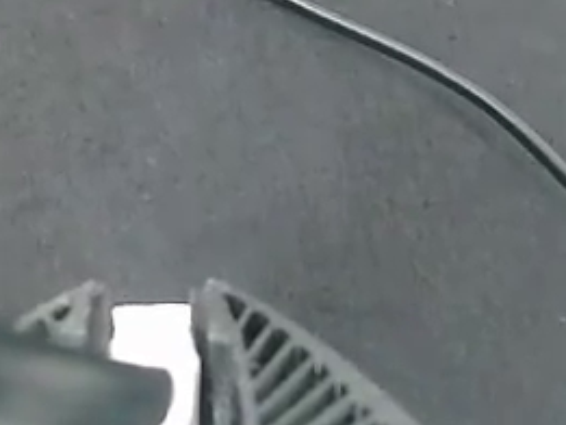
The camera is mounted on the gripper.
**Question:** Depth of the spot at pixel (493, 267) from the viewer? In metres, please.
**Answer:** Around 0.241 metres.

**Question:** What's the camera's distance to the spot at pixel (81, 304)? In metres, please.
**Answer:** I'd estimate 0.125 metres.

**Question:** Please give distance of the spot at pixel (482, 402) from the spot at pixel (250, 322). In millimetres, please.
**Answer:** About 120 millimetres.

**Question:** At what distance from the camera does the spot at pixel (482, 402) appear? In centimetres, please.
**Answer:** That's 22.9 centimetres.

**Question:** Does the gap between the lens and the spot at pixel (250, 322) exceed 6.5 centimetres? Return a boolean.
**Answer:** True

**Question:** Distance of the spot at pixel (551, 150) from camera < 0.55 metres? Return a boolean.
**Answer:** True

